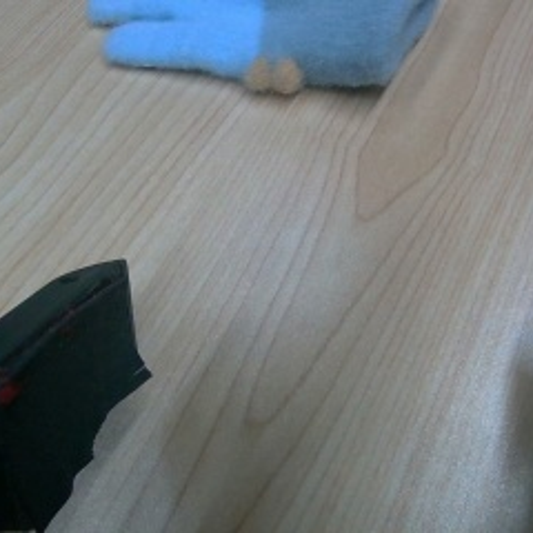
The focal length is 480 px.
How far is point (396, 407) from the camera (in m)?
0.10
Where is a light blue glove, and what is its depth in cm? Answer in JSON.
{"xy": [280, 45], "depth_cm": 15.0}
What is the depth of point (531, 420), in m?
0.10
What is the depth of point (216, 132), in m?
0.15
